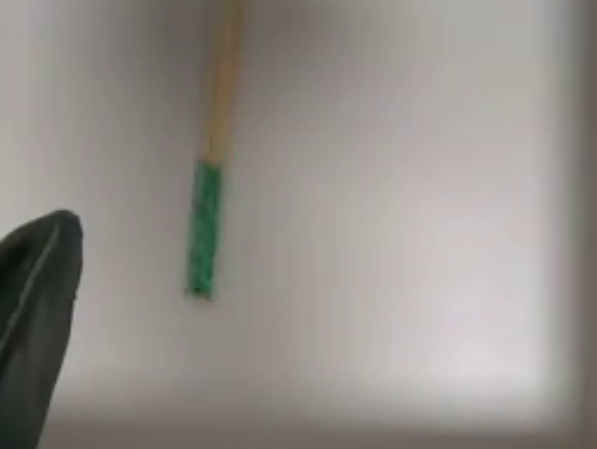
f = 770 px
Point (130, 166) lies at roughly 432mm from the camera.
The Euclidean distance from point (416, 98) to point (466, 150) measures 40mm.
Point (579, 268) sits 419mm from the camera.
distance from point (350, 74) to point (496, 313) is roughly 156mm
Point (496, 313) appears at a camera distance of 420mm.
